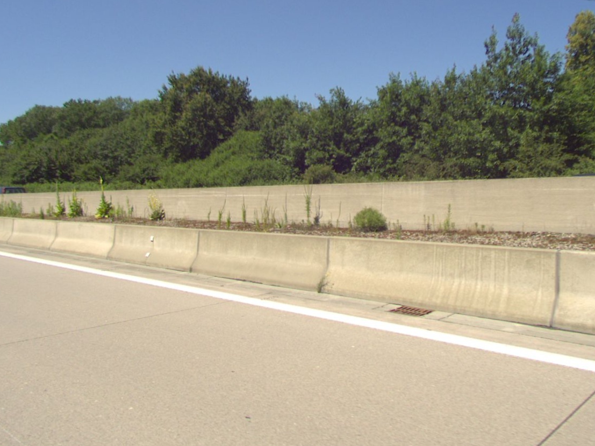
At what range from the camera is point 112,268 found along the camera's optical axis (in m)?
11.8

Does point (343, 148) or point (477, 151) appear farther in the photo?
point (343, 148)

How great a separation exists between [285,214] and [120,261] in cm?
395

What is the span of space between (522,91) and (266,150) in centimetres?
2600

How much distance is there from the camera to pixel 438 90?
37.6 metres

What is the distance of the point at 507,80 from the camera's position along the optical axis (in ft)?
103

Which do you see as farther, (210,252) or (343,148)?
(343,148)

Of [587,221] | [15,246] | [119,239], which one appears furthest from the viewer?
[15,246]

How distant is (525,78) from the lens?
3093 centimetres

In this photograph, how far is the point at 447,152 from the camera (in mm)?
36517

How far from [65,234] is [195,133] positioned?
49348mm

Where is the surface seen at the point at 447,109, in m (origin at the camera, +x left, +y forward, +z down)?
(-10.49, 36.45, -7.68)

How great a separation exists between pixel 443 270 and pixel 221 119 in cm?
6620

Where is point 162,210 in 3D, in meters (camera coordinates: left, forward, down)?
(3.95, 16.02, -0.35)

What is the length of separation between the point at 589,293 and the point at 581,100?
3306 centimetres

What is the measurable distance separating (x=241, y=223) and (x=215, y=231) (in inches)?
32.0

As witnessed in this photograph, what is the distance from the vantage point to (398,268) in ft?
24.4

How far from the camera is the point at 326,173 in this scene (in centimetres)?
3950

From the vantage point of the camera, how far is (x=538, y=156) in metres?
31.5

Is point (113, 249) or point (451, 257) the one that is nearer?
point (451, 257)

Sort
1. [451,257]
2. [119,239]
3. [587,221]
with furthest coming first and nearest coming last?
1. [119,239]
2. [587,221]
3. [451,257]

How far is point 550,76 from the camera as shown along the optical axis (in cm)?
3132

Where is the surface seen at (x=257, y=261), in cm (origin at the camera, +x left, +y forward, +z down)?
(70, 952, 65)
